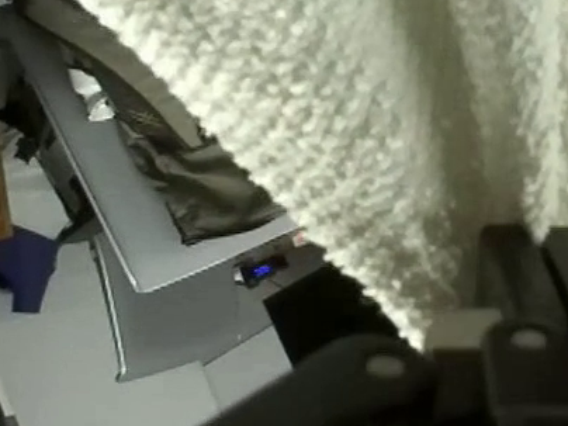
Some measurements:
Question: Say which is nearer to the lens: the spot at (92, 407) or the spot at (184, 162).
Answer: The spot at (184, 162).

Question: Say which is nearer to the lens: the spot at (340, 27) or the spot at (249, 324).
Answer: The spot at (340, 27).

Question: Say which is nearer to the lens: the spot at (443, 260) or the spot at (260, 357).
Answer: The spot at (443, 260).

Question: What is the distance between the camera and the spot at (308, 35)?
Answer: 0.6 ft.

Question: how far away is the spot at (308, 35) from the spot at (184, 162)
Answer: 5.3 ft.

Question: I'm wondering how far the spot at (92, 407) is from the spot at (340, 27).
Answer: 11.3 ft.

